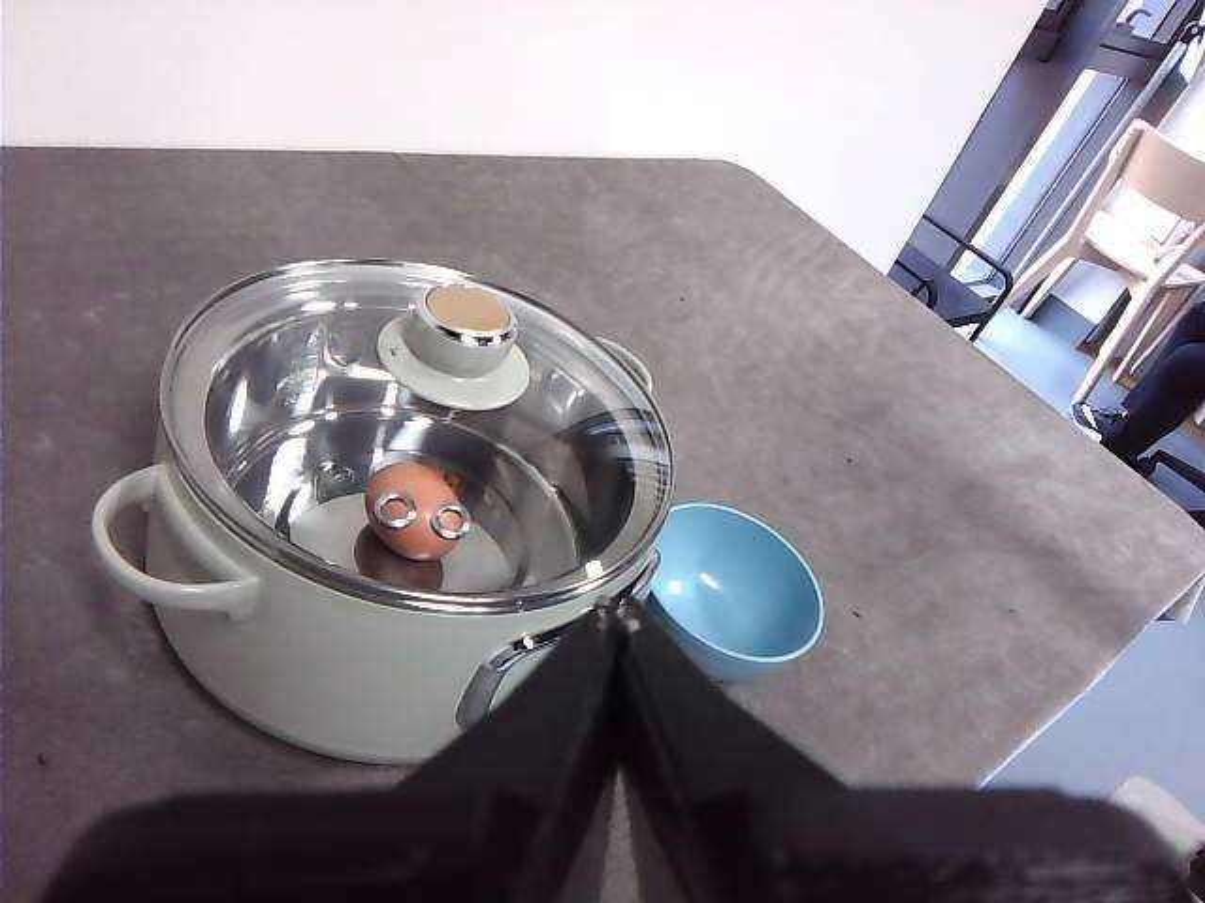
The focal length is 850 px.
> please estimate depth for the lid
Roughly 0.454 m.
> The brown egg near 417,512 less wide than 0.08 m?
Yes.
